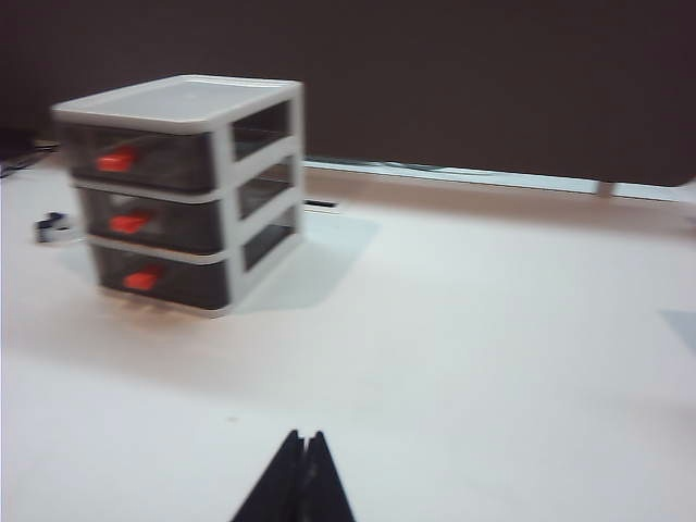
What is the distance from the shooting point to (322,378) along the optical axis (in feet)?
1.132

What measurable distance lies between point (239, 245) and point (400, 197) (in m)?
0.302

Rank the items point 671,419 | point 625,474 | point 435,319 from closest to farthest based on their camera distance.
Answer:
1. point 625,474
2. point 671,419
3. point 435,319

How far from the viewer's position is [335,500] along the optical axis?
0.262 ft

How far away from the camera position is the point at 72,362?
35.8cm

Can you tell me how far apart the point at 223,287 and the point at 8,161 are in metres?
0.593

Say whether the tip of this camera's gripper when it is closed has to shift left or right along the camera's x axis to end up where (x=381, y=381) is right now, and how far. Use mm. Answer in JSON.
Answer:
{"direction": "right", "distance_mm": 28}

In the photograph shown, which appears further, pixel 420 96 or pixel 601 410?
pixel 420 96

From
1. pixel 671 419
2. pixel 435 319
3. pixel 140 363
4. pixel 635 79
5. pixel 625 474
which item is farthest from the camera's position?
pixel 635 79

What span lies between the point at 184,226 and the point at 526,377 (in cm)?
27.2

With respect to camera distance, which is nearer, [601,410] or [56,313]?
[601,410]

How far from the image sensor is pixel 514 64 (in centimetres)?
58.0

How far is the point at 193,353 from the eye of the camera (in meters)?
0.367

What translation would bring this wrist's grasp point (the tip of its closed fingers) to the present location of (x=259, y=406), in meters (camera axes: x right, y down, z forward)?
(-0.053, 0.058, 0.226)

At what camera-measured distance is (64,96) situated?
2.621ft

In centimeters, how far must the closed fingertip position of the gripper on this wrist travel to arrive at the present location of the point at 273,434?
22.1

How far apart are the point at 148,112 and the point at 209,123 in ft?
0.178

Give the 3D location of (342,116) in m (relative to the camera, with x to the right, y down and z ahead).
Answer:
(-0.017, -0.194, 0.674)

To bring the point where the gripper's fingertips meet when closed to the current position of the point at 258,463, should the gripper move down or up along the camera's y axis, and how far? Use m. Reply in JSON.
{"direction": "down", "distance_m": 0.079}

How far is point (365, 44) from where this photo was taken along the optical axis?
0.616 m

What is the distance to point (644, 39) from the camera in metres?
0.532

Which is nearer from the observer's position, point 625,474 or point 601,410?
point 625,474

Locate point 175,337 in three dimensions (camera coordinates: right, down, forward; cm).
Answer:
(-13.9, 6.1, 38.5)

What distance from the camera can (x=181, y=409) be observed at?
0.319 meters

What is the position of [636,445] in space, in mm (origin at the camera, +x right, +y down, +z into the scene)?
(169, 111, 297)

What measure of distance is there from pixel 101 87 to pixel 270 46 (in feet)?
0.996

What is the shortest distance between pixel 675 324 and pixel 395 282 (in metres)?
0.233
